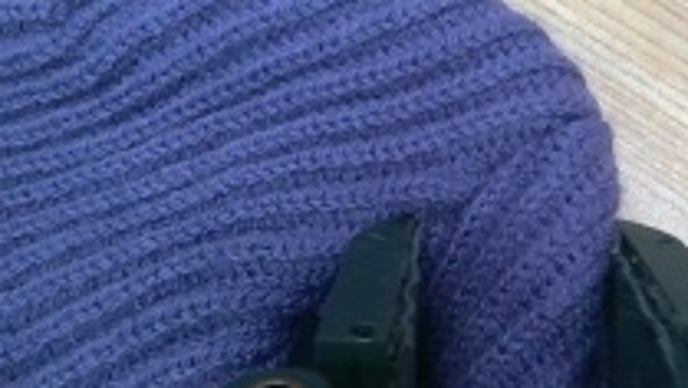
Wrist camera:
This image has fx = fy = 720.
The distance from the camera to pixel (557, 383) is 0.09 m.
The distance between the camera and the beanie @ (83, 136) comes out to 0.11 m.
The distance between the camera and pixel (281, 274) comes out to 0.10 m.
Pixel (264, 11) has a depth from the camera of 0.11 m.
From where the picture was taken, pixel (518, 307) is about 0.09 m away.
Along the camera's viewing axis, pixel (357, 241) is 0.09 m out.
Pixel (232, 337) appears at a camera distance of 0.10 m.
